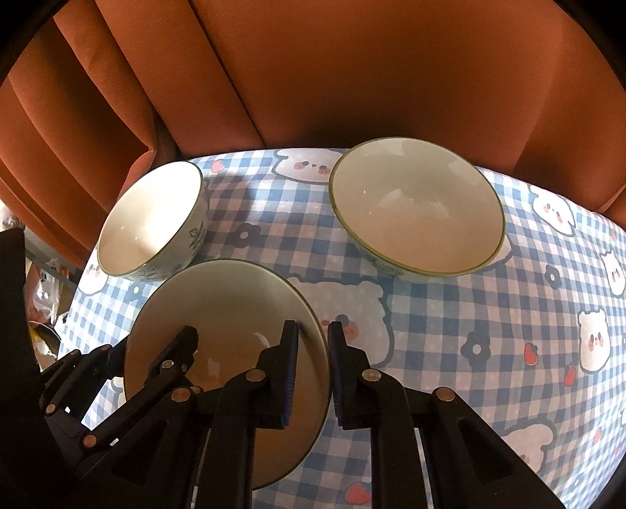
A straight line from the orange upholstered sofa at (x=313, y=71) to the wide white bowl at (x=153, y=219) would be 9 in long.
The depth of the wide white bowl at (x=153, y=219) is 8 in.
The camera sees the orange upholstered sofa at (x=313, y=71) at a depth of 7 in.
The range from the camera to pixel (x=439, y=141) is 9 in.
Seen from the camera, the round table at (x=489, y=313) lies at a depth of 6 in.
